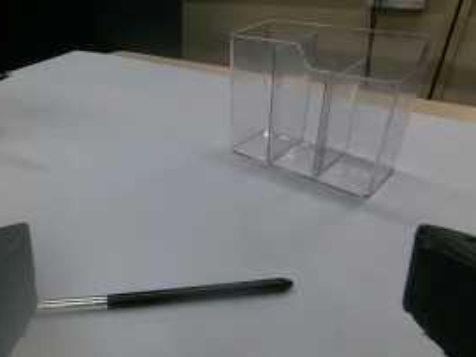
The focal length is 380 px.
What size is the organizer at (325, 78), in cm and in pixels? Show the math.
Physical size ≈ 13.1 cm
Edges: (230, 99), (408, 117)
Size in pixels = √((408 − 230)² + (117 − 99)²) = 179 px
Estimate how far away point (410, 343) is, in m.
0.18
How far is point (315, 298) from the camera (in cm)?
20.7
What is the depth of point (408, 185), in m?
0.28
